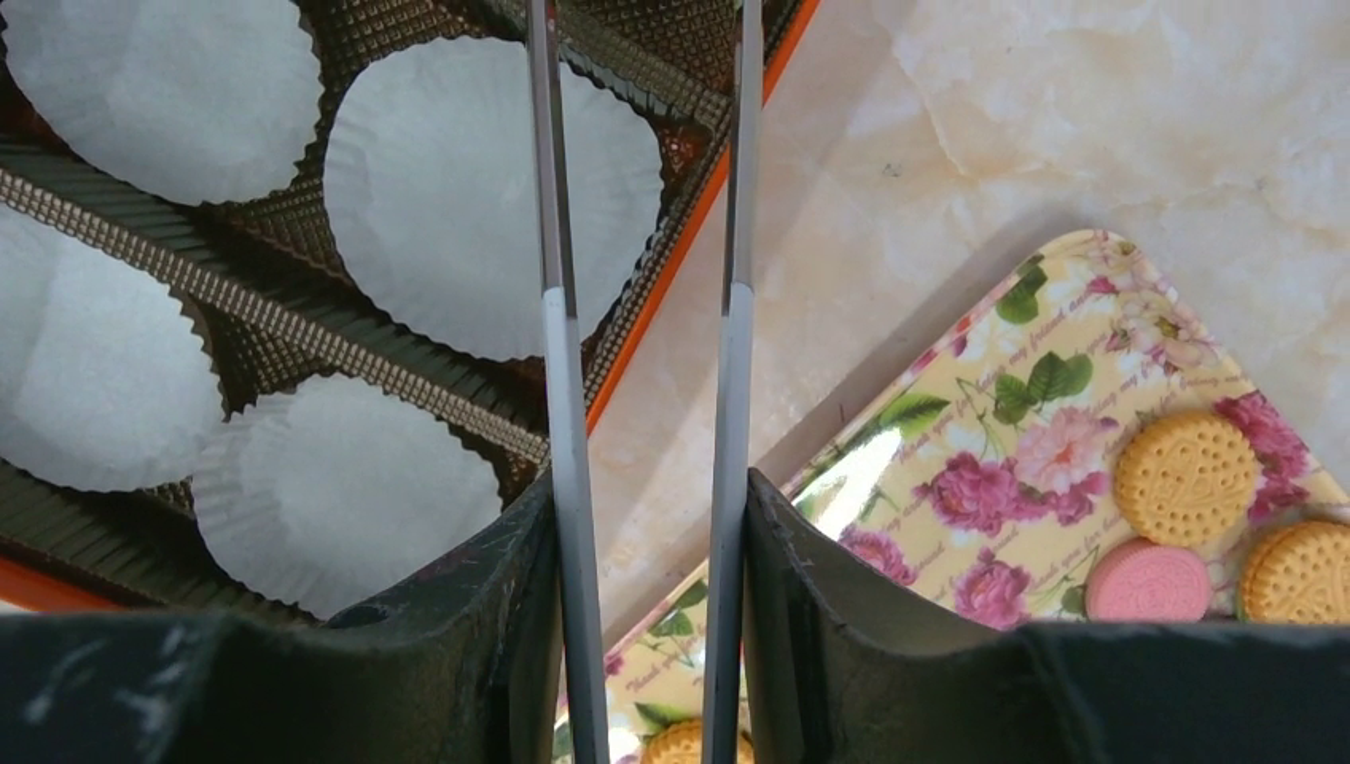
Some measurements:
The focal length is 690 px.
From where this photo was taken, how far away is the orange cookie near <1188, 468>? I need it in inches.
The orange cookie near <1188, 468> has a depth from the camera of 9.4in.

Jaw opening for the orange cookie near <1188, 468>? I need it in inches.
To grasp the orange cookie near <1188, 468>, the gripper must open about 1.9in.

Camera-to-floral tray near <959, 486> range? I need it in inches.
The z-distance from the camera to the floral tray near <959, 486> is 9.8in.

